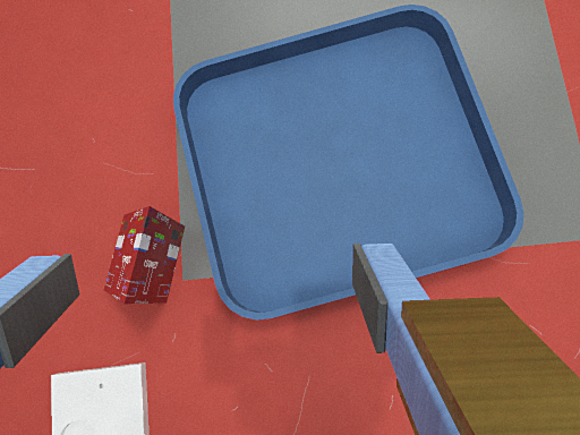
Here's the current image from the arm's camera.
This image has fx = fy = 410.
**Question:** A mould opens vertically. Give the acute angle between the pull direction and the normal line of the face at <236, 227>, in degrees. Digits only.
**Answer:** 0

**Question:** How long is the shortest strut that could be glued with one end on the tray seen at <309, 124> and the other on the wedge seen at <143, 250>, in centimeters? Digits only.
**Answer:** 2

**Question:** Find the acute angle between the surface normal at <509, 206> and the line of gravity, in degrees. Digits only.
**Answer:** 89

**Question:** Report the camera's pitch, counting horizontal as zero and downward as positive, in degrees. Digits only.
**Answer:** 78

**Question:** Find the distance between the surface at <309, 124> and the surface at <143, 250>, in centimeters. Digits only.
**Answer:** 19

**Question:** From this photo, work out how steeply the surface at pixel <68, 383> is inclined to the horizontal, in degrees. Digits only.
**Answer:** 0

